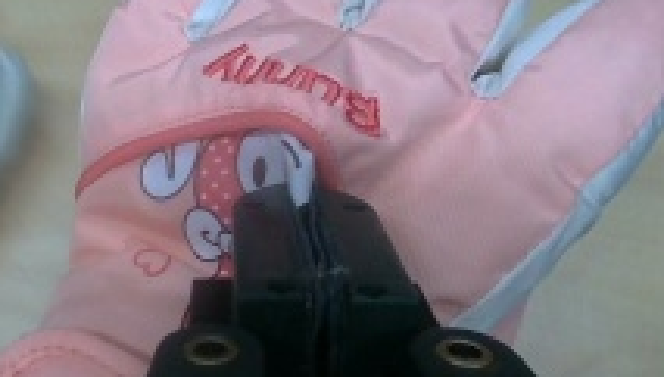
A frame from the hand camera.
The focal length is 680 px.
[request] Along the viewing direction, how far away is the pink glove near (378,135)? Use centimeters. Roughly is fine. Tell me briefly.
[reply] In camera coordinates, the pink glove near (378,135) has a depth of 14 centimeters.
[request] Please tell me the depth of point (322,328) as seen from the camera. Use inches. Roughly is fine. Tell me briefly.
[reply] The estimated depth of point (322,328) from the camera is 3 inches.
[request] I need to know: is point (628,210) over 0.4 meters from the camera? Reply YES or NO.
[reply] NO.
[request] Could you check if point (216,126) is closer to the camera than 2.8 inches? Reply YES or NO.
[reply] NO.
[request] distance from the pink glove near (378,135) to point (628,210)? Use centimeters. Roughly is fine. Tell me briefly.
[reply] A straight line from the pink glove near (378,135) to point (628,210) would be 15 centimeters long.
